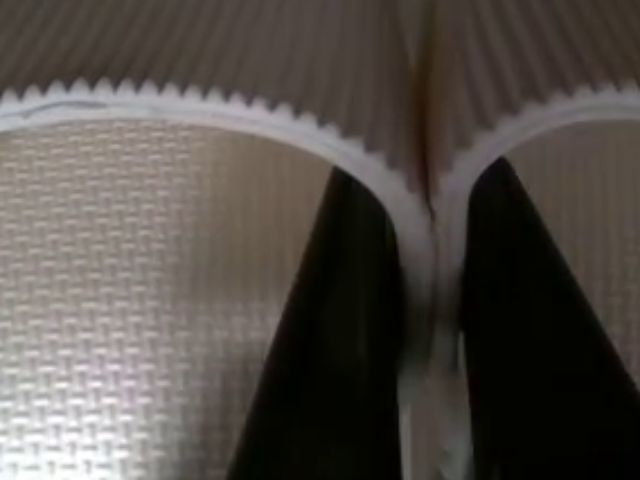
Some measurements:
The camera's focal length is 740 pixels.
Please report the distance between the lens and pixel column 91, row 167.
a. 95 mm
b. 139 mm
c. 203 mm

b. 139 mm

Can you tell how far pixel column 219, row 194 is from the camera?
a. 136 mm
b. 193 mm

a. 136 mm

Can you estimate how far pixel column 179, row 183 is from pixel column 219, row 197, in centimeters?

0.9 cm

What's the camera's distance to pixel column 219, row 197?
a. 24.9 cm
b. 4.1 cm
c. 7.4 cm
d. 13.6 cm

d. 13.6 cm

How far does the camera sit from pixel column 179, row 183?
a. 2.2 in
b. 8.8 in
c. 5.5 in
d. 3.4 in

c. 5.5 in

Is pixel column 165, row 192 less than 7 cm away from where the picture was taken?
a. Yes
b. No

b. No

